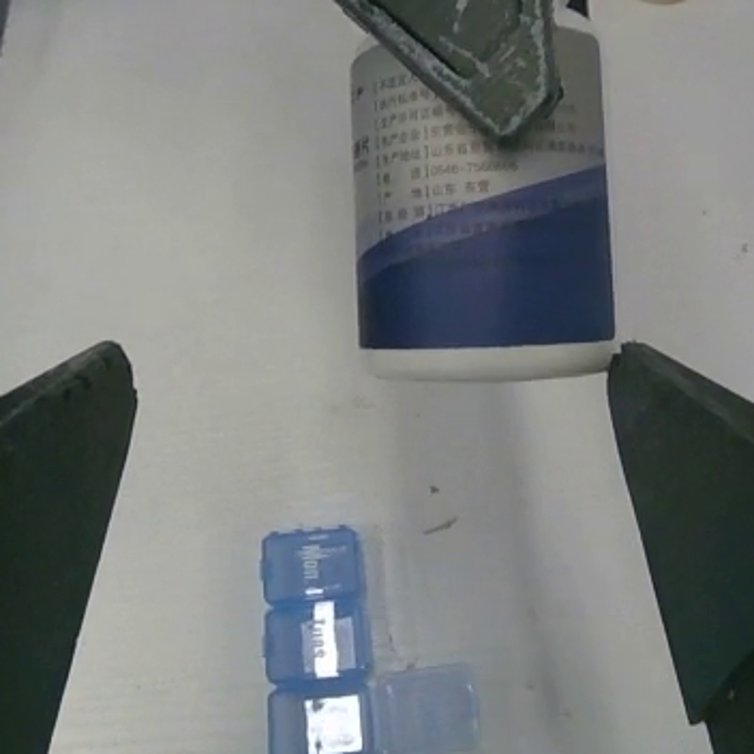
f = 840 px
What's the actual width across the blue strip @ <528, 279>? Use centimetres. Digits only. 2.4
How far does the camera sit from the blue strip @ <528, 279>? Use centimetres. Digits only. 13.9
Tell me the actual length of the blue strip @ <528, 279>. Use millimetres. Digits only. 45
